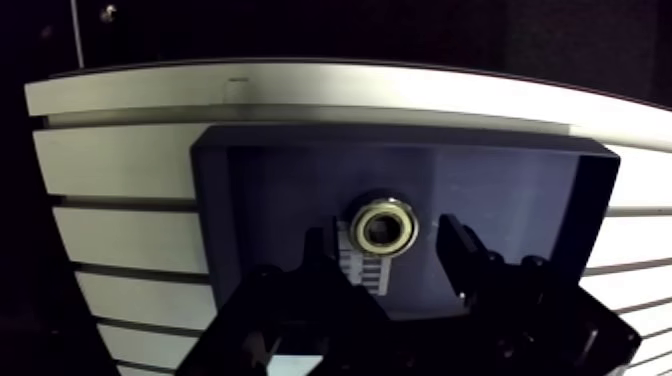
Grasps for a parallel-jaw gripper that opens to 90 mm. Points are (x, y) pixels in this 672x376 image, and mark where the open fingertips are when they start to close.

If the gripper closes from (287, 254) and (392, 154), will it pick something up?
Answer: No

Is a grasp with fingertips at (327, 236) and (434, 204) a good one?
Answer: Yes

